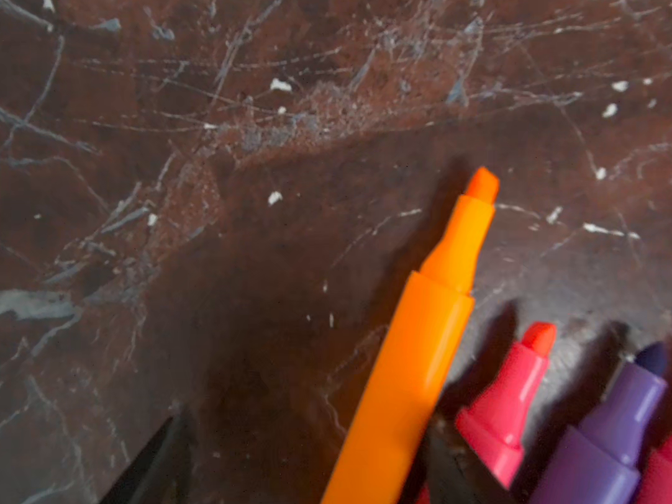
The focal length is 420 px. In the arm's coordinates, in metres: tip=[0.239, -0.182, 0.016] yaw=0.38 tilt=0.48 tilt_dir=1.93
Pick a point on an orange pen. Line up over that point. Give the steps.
Orange pen: pixel (402, 390)
Going straight down, the gripper lands at: (307, 418)
Offset right in the picture ≈ 0.021 m
Offset up in the picture ≈ 0.010 m
Picture right, in the arm's axes = (cos(yaw), sin(yaw)) = (cos(0.38), sin(0.38)) = (0.929, 0.371)
Picture up, in the arm's axes = (-sin(yaw), cos(yaw)) = (-0.371, 0.929)
Move = offset right * picture right + offset up * picture up = 0.021 * (0.929, 0.371) + 0.010 * (-0.371, 0.929) = (0.016, 0.017) m
Goal = tip + move = (0.239, -0.182) + (0.016, 0.017) = (0.255, -0.165) m
Distance to move = sqrt(0.016^2 + 0.017^2) = 0.023 m
Lined up before moving (within 0.02 m)? 0.023 >= 0.02, so no
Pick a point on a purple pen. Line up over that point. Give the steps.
Purple pen: pixel (580, 498)
Going straight down, the gripper lands at: (307, 418)
Offset right in the picture ≈ 0.061 m
Offset up in the picture ≈ -0.012 m
Picture right, in the arm's axes = (cos(yaw), sin(yaw)) = (cos(0.38), sin(0.38)) = (0.929, 0.371)
Picture up, in the arm's axes = (-sin(yaw), cos(yaw)) = (-0.371, 0.929)
Move = offset right * picture right + offset up * picture up = 0.061 * (0.929, 0.371) + (-0.012) * (-0.371, 0.929) = (0.061, 0.011) m
Goal = tip + move = (0.239, -0.182) + (0.061, 0.011) = (0.300, -0.171) m
Distance to move = sqrt(0.061^2 + 0.011^2) = 0.062 m
Lined up before moving (within 0.02 m)? 0.062 >= 0.02, so no
